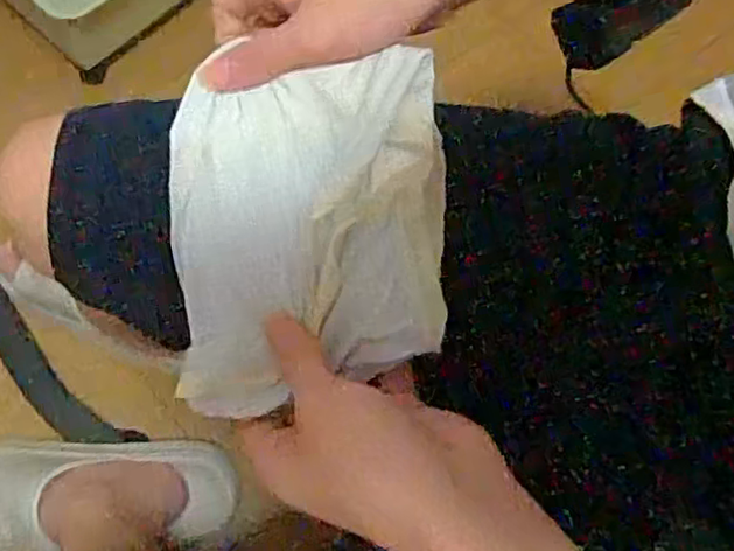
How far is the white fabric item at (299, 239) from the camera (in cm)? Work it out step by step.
Edge pixels: (282, 75), (282, 404)
Physical size ≈ 15.6 cm
Apparent size = 404 − 75 = 329 px
Focal length ≈ 760 px
Distance = focal length × physical size ÷ apparent size = 760 × 15.6 ÷ 329 = 36.0 cm
